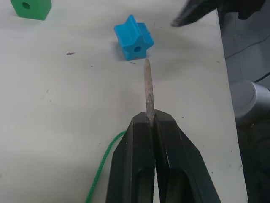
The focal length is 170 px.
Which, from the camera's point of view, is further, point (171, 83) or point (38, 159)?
point (171, 83)

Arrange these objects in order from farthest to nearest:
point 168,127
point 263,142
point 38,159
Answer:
point 263,142
point 38,159
point 168,127

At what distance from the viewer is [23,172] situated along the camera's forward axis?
106 millimetres

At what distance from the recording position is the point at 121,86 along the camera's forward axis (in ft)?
0.49

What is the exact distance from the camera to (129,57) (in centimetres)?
16.1

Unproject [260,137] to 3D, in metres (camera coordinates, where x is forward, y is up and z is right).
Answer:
(0.258, -0.056, 0.199)

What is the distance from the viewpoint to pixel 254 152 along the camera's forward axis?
256 mm

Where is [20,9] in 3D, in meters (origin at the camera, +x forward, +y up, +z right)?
(0.167, 0.094, -0.117)

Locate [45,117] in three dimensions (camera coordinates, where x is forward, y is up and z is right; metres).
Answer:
(0.126, -0.012, -0.068)

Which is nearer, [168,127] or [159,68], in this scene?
[168,127]

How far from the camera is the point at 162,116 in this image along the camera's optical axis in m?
0.08

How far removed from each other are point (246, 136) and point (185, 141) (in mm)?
272

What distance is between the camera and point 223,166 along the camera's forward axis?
0.13m

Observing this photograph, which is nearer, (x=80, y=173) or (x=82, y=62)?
(x=80, y=173)

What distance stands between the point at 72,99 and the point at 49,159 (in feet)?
0.16

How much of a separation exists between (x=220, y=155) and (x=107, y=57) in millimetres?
132

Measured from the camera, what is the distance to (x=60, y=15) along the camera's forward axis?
7.27 inches

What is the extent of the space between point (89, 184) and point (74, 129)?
0.04m

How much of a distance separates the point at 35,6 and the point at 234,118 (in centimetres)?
22.1

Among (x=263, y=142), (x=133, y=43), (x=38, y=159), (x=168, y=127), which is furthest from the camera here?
(x=263, y=142)

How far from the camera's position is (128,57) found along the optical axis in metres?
0.16

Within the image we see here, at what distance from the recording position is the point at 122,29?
155mm

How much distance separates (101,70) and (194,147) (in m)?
0.11
